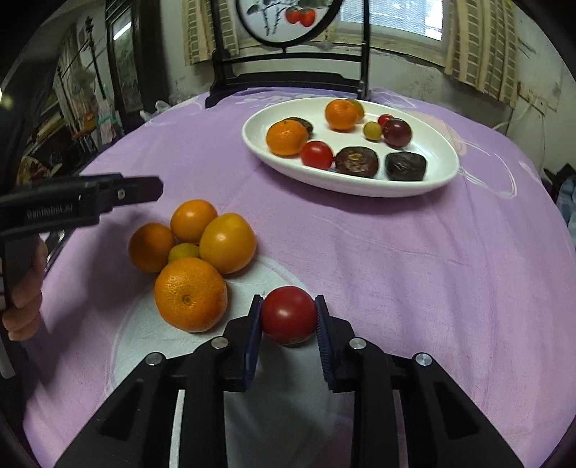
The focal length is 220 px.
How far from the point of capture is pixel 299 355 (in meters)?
0.112

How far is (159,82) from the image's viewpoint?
39.59 inches

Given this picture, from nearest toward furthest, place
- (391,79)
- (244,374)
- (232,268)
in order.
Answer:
1. (244,374)
2. (232,268)
3. (391,79)

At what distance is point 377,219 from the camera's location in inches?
6.71

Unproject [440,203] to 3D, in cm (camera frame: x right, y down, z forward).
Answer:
(14.8, -4.1, 17.9)

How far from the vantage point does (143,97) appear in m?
0.992

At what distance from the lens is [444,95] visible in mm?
621

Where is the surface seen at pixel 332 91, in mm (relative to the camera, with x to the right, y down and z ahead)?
(94, -338, 395)

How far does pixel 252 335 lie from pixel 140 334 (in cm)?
9.7

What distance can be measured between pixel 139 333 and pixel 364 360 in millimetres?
142

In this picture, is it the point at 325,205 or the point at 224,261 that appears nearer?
the point at 224,261

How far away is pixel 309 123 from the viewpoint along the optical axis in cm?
24.6

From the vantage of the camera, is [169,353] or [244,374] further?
[169,353]

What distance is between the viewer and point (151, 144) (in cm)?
30.3

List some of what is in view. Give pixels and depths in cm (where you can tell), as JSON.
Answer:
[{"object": "red tomato", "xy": [288, 314], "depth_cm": 10.2}, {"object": "white oval plate", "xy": [360, 187], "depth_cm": 15.1}, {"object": "small yellow-green fruit", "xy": [183, 252]}]

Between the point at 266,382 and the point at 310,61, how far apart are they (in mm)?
1170

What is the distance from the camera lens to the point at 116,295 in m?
0.137

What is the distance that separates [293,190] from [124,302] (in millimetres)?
174
